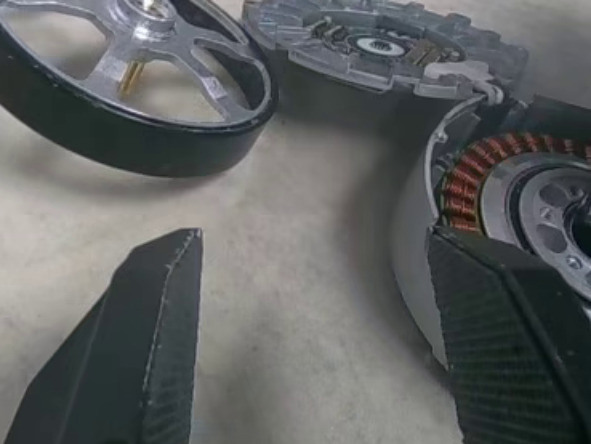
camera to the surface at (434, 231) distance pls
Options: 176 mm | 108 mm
108 mm
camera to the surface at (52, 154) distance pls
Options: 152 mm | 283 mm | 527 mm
152 mm
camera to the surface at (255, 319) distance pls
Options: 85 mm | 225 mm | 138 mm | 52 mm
138 mm
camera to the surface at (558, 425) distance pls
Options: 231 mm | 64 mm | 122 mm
64 mm
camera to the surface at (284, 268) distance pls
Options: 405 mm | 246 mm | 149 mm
149 mm
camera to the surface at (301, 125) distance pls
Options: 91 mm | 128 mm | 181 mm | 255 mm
181 mm
